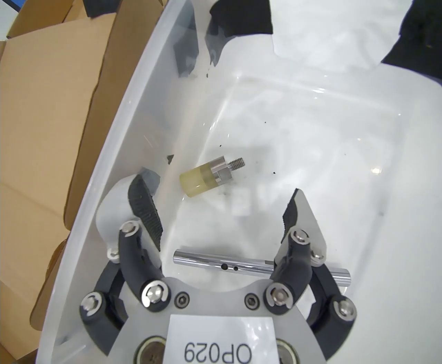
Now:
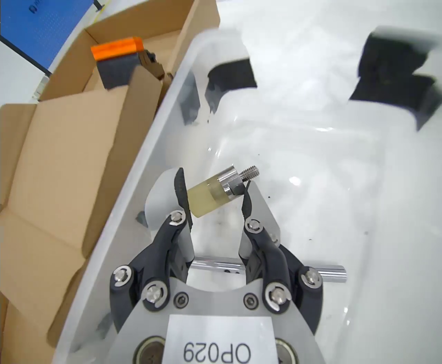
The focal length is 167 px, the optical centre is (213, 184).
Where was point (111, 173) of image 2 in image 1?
[96, 122]
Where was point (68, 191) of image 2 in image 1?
[44, 146]
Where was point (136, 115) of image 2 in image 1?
[129, 44]
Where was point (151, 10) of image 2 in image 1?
out of view
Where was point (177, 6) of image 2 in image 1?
out of view
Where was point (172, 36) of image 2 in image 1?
out of view
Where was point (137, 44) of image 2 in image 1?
out of view
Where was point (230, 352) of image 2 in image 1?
on the gripper
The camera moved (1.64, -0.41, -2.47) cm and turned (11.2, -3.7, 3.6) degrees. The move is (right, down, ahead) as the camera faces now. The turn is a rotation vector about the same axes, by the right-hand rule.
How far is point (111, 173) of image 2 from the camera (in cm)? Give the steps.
In image 1: (96, 122)
Lens distortion: small
With the camera's turn undone = (96, 122) rotated by (-11.2, 3.7, -3.6) degrees = (114, 165)
Shift in y = 165 − 173 = -8 px, too small to triangulate
Depth ≈ 13.0 cm
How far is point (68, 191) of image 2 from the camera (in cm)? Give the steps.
In image 1: (44, 146)
Lens distortion: too large to triangulate
Depth ≈ 20.2 cm
